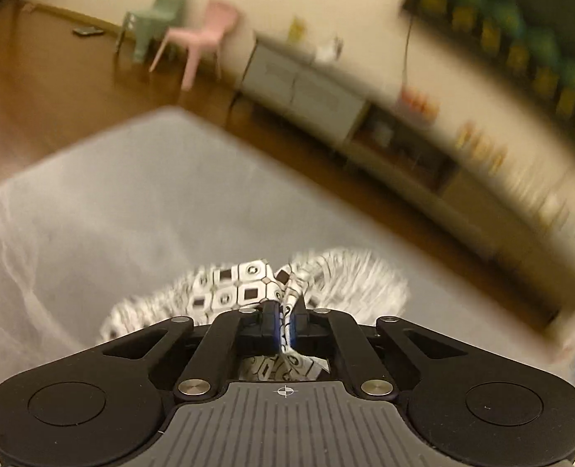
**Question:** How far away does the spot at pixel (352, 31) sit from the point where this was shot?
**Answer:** 1.29 meters

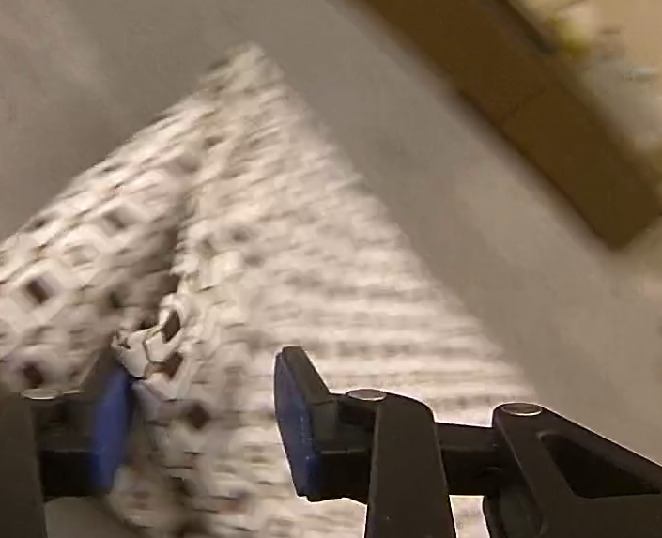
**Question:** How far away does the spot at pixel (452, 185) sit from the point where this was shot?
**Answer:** 0.44 meters

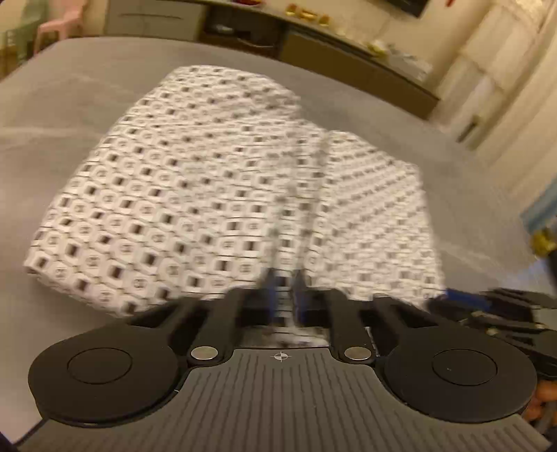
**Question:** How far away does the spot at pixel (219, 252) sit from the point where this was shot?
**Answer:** 0.14 meters

